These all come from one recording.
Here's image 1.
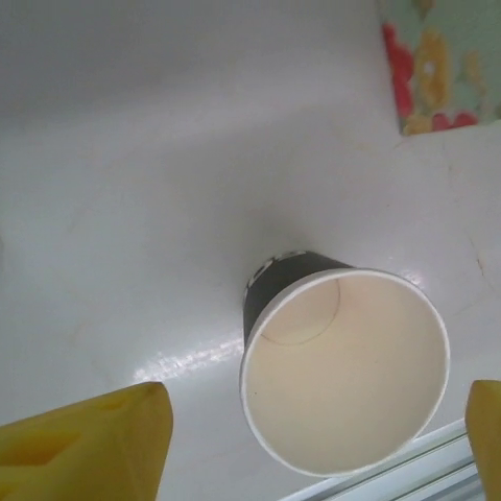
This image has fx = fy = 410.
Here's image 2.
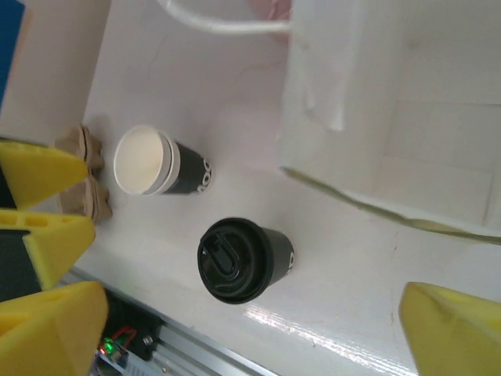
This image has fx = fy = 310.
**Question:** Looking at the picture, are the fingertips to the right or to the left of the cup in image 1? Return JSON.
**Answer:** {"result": "left"}

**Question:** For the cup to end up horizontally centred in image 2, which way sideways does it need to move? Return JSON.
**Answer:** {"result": "right"}

